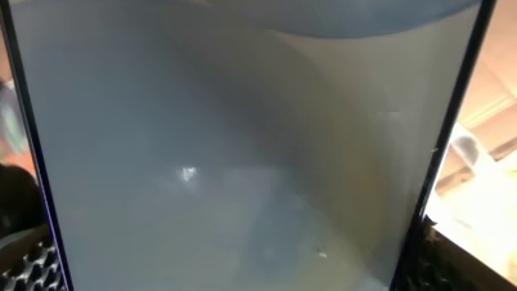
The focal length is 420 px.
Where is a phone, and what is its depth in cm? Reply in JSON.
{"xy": [246, 12], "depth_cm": 6.5}
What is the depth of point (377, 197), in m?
0.08
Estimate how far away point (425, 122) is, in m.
0.07
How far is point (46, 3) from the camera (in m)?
0.06
